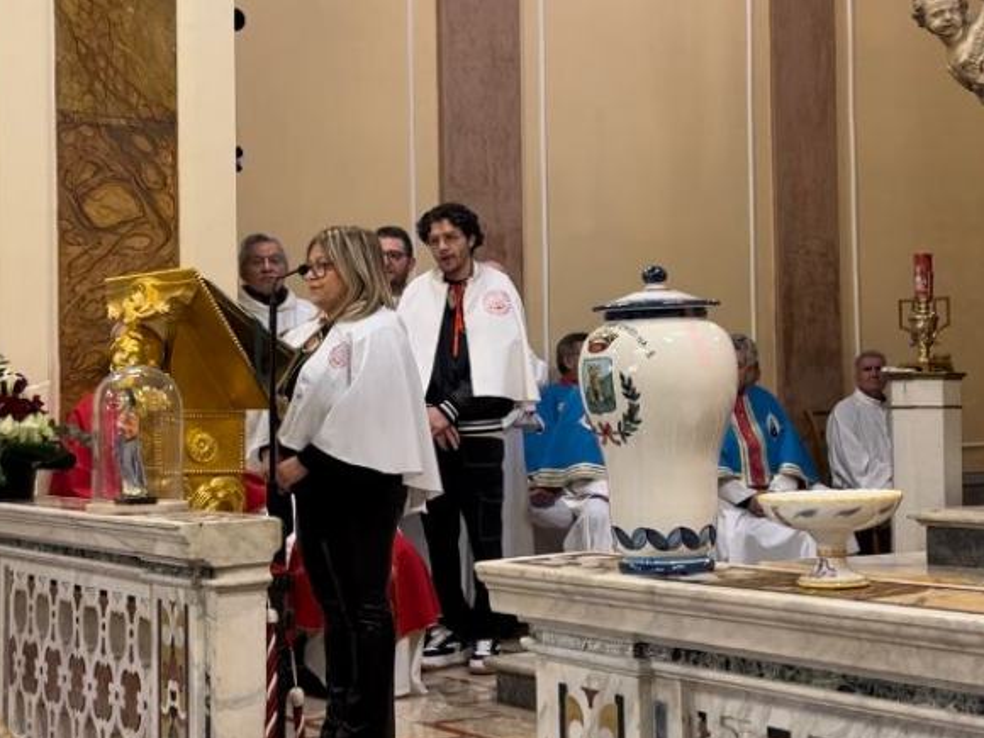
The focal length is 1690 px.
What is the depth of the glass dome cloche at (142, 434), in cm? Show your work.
Edges: (137, 365), (137, 504)
Real size: about 33.3 cm
Size in pixels = 504 - 365 = 139 px
Distance from the camera = focal length * real size / size in pixels = 1690 * 33.3 / 139 = 404.9 cm
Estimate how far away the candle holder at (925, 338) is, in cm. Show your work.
Edges: (925, 296), (925, 372)
Real size: about 33.9 cm
Size in pixels = 372 - 296 = 76 px
Distance from the camera = focal length * real size / size in pixels = 1690 * 33.9 / 76 = 753.8 cm
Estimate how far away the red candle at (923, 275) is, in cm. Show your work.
Edges: (923, 251), (923, 299)
Real size: about 20.6 cm
Size in pixels = 299 - 251 = 48 px
Distance from the camera = focal length * real size / size in pixels = 1690 * 20.6 / 48 = 725.3 cm
